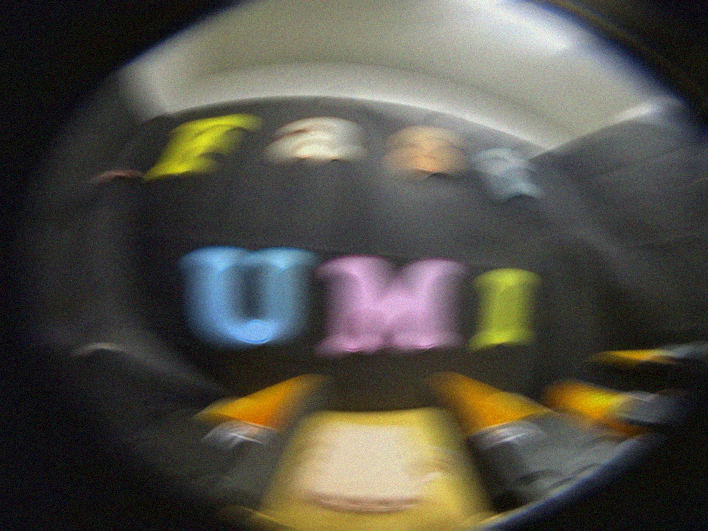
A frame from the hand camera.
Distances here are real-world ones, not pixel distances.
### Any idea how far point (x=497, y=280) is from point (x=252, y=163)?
about 95.9 centimeters

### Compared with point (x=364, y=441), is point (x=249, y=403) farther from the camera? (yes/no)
no

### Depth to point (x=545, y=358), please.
about 74.5 centimeters

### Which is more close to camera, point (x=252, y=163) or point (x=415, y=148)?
point (x=252, y=163)

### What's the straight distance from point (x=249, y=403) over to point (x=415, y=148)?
about 94.8 centimeters

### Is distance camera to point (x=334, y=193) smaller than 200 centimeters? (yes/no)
yes

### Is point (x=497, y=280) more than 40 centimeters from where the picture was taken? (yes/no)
yes

